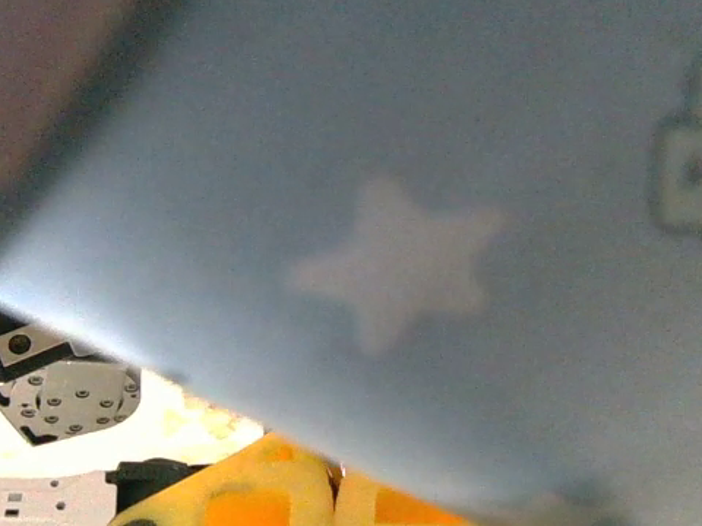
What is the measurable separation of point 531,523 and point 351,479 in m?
0.021

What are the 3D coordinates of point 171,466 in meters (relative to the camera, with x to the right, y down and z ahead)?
(-0.146, 0.165, 0.465)

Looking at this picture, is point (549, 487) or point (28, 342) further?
point (28, 342)

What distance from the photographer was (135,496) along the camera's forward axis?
1.401 feet

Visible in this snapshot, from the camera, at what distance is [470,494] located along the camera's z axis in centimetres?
6.3

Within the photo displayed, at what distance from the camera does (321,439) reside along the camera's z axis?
6.3 centimetres

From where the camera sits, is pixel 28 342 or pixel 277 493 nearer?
pixel 277 493

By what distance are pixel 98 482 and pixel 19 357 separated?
0.298 metres

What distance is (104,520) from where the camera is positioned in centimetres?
40.5

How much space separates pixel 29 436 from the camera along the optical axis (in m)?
0.273

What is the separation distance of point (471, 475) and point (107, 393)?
24.6cm

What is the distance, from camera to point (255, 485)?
7.3 centimetres

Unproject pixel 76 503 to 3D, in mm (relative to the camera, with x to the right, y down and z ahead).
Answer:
(-194, 170, 401)

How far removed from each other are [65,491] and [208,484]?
15.73 inches

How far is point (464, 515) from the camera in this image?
65mm

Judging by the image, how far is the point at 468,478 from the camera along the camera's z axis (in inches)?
2.45

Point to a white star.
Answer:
[395,271]
